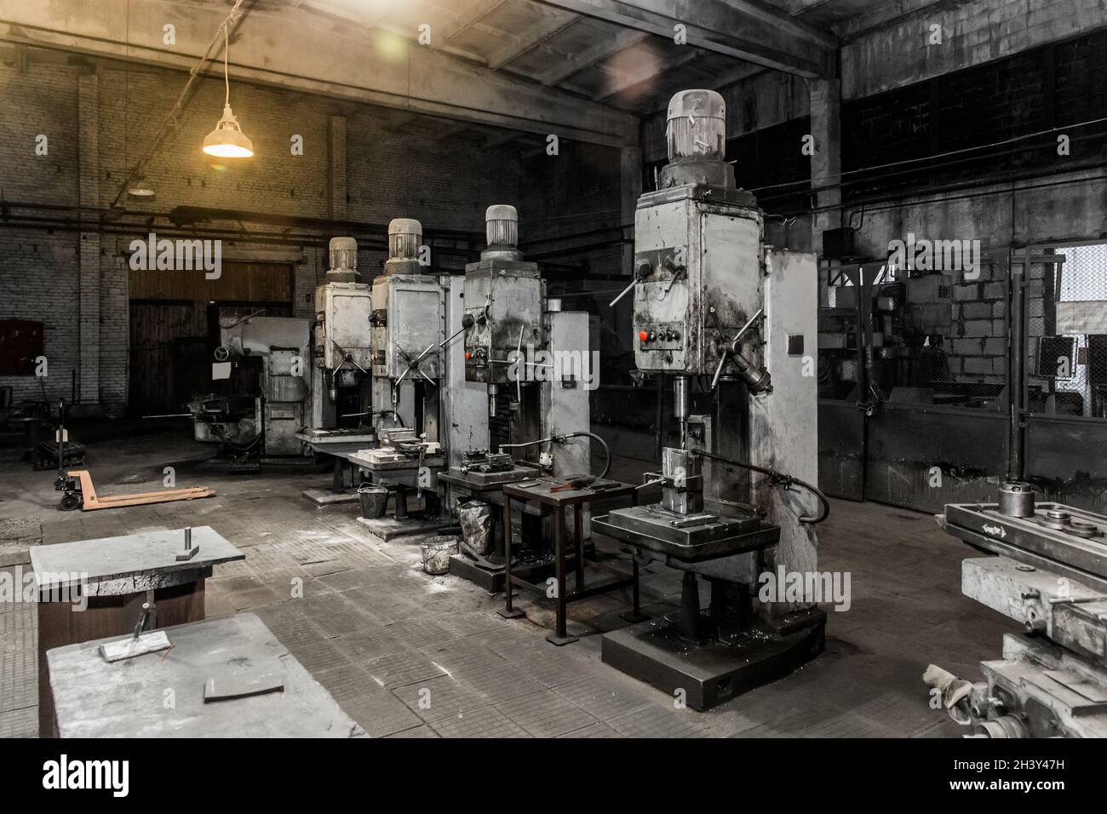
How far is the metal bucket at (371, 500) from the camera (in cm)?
648.8
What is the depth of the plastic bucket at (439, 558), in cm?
505.1
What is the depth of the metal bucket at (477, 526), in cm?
490.6
